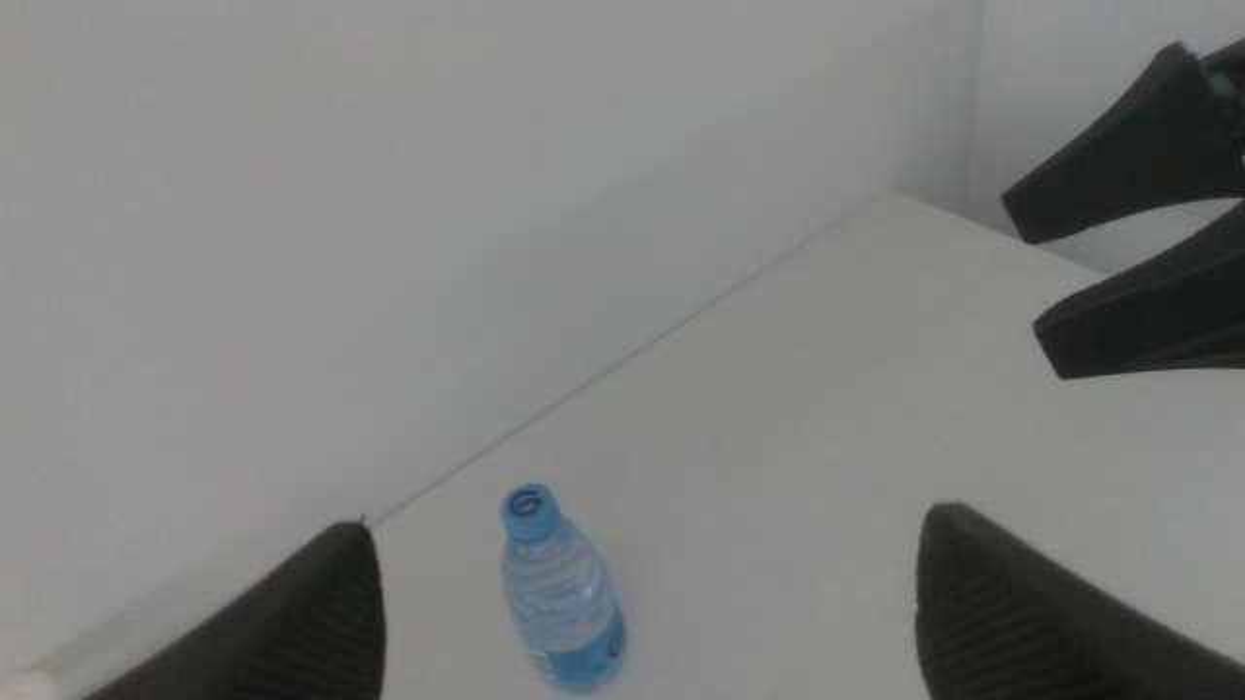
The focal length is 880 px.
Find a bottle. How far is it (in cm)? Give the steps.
Pixel: (559, 590)
Opposite edges: (511, 603), (605, 571)
Size in pixels = √((605 − 511)² + (603 − 571)²) = 99 px
True size ≈ 6.1 cm
Depth = focal length × true size / size in pixels = 880 × 6.1 / 99 = 54.2 cm
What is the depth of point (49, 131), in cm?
45.6
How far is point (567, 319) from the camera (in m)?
0.762
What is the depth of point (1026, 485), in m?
0.639
